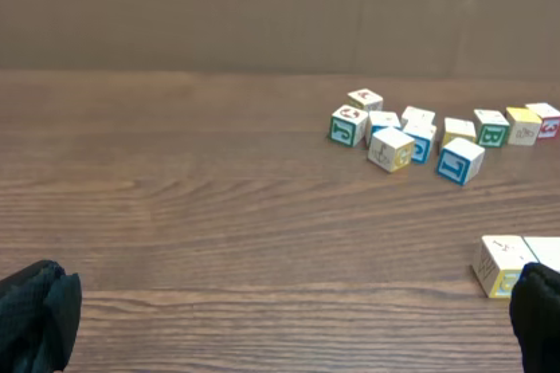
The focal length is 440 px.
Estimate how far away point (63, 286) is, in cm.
9.1
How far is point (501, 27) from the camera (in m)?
0.611
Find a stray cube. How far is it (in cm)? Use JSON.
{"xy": [504, 254], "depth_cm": 29.4}
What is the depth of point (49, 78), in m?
0.569
